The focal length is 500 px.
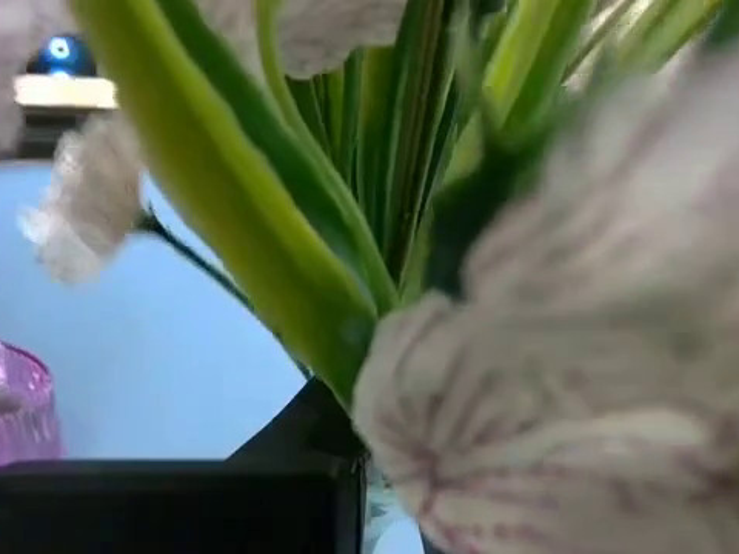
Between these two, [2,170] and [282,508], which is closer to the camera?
[282,508]

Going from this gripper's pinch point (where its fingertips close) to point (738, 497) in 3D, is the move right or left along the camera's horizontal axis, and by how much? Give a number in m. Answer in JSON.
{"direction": "right", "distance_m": 0.021}

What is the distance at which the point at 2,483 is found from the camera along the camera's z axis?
0.032 metres

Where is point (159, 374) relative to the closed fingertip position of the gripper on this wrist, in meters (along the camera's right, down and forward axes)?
(-0.137, 0.044, 0.197)

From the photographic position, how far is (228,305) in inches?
14.57

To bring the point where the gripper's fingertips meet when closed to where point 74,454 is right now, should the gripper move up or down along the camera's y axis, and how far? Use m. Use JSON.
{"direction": "down", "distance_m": 0.077}

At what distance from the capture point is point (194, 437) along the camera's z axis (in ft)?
0.931

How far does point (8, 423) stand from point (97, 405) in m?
0.076

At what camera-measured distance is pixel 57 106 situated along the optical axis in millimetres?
487

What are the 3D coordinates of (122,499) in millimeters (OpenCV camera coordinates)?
(-17, 15, 33)

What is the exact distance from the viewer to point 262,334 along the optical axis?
35.7cm

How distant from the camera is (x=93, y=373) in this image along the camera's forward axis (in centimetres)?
29.4

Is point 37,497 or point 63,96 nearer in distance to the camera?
point 37,497

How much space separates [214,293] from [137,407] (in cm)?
11.0

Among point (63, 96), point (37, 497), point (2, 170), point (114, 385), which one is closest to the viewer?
point (37, 497)

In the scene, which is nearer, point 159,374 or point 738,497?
point 738,497

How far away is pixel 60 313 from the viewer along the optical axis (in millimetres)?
319

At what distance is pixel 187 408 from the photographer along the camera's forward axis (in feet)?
0.970

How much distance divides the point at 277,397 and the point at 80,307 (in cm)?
14.9

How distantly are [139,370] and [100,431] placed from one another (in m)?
0.046

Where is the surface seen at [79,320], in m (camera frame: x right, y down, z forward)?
(-0.192, 0.029, 0.320)

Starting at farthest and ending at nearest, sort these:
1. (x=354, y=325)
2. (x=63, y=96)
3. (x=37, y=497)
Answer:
(x=63, y=96) > (x=354, y=325) > (x=37, y=497)

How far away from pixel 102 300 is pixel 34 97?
319 millimetres

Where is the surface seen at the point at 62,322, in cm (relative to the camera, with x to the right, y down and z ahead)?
(-20.1, 3.0, 31.5)

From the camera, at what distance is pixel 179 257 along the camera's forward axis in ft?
1.288

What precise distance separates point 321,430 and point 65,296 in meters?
0.335

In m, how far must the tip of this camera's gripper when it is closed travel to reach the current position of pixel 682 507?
0.075
